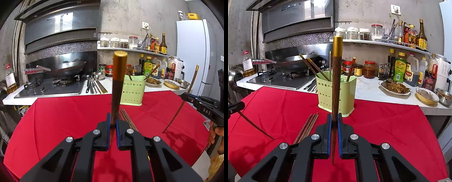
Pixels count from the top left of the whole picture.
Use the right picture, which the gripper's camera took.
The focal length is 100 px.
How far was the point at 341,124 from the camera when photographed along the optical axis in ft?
0.326

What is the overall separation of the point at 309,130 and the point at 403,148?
0.296 meters

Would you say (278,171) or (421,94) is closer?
(278,171)

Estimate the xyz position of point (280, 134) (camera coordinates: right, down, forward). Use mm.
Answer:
(-185, 139, 263)

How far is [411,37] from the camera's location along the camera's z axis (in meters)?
0.541

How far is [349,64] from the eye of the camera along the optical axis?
0.784 metres

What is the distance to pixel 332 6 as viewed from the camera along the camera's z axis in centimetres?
60.7

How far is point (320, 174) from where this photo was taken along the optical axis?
0.169 metres

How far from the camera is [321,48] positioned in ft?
2.746

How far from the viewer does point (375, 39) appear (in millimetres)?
609

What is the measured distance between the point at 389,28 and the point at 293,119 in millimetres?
797

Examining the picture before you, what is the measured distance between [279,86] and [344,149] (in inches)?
25.75

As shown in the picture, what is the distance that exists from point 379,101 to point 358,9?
726mm

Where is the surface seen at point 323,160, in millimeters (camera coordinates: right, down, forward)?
(-38, 169, 207)

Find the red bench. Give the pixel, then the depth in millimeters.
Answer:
[382,127], 310 millimeters

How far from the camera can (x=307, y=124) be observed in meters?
0.321

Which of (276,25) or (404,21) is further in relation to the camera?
(276,25)

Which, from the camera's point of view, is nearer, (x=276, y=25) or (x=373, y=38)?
(x=373, y=38)
